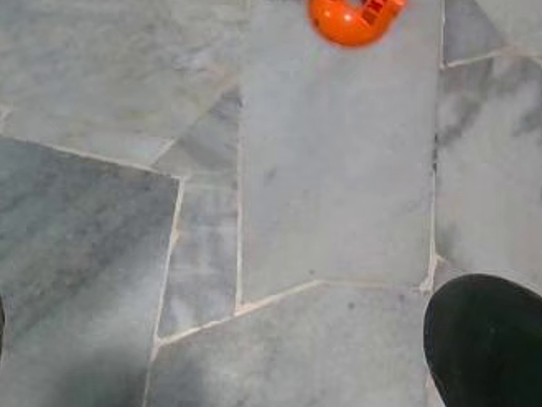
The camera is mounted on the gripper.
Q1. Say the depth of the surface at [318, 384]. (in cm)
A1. 65.1 centimeters

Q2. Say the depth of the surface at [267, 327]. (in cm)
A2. 65.9 centimeters

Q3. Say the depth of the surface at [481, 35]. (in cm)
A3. 76.8 centimeters

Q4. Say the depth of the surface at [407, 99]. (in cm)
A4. 73.7 centimeters

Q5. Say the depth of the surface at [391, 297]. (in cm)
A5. 68.2 centimeters

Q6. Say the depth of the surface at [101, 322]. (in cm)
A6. 64.0 centimeters

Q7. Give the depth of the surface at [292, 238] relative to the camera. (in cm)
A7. 68.5 centimeters

